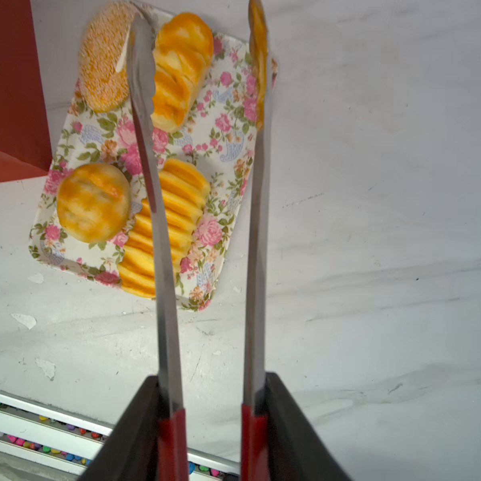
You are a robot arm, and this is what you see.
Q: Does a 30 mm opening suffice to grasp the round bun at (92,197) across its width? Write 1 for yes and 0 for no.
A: 0
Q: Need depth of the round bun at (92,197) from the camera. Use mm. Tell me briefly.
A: Maybe 270 mm.
